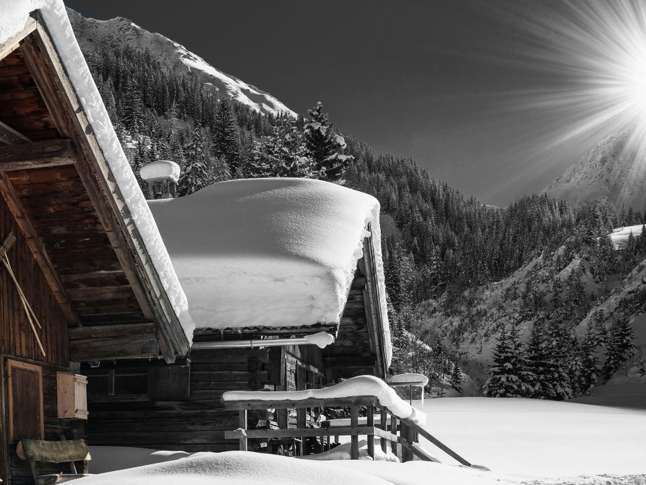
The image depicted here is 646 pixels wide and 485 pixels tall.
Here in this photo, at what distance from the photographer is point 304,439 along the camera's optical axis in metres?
17.4

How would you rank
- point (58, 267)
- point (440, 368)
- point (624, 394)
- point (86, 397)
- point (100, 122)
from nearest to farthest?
1. point (100, 122)
2. point (58, 267)
3. point (86, 397)
4. point (624, 394)
5. point (440, 368)

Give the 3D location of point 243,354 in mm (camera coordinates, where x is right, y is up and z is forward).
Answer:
(-1309, -1839, 15327)

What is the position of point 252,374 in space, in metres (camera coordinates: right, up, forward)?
(-1.16, -2.16, 15.28)

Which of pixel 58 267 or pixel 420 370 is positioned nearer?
pixel 58 267

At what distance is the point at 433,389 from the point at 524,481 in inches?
2219

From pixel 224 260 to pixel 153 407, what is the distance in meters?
2.68

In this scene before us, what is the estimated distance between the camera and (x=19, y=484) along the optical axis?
10.4 meters

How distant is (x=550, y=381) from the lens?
6097 cm

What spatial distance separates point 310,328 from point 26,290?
4974 millimetres

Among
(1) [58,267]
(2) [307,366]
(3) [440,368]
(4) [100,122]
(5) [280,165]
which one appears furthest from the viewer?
(3) [440,368]

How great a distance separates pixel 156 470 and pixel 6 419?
175 inches

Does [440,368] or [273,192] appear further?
[440,368]

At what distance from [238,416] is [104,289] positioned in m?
4.46

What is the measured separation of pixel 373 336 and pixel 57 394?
9630 millimetres

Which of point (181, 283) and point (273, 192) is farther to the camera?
point (273, 192)

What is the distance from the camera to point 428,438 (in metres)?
17.4

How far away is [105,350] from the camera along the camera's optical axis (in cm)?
1198

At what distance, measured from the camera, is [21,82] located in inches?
338

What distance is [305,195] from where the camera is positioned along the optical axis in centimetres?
1932

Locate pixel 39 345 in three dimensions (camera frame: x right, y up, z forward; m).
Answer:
(-3.39, -1.23, 10.96)

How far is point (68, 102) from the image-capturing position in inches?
343

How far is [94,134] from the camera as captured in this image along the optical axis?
9.20m
